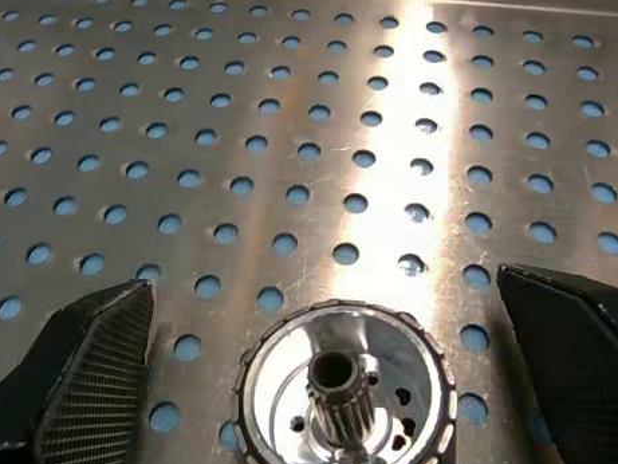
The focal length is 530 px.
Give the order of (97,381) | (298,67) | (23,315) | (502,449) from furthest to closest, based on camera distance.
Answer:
(298,67)
(23,315)
(502,449)
(97,381)

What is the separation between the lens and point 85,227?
0.148 meters

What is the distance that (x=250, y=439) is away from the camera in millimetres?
92

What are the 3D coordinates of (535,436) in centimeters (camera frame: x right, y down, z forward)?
(4.6, 4.2, 11.0)

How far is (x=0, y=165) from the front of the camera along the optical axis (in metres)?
0.162

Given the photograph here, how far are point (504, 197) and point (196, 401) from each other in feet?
0.321

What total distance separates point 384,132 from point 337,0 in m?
0.072

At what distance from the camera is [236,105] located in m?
0.172

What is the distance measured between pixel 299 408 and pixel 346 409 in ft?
0.053

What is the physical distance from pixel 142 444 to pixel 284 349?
44 mm

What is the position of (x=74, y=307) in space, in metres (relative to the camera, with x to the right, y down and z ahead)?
(-0.038, 0.012, 0.083)

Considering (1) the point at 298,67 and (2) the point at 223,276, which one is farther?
(1) the point at 298,67

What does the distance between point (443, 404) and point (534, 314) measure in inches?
0.92

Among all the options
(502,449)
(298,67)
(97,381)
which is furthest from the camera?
(298,67)

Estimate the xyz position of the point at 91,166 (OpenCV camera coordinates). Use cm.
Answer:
(-6.8, -2.1, 16.2)

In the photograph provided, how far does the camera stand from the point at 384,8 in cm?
19.8

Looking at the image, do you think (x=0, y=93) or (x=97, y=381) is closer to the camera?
(x=97, y=381)

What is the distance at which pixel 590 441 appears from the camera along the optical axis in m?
0.079

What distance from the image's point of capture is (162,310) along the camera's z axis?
0.133 meters

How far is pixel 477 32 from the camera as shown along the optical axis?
0.189 m

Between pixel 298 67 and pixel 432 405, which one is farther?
pixel 298 67

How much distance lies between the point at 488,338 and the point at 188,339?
0.233 feet

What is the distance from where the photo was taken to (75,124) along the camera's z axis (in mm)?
170
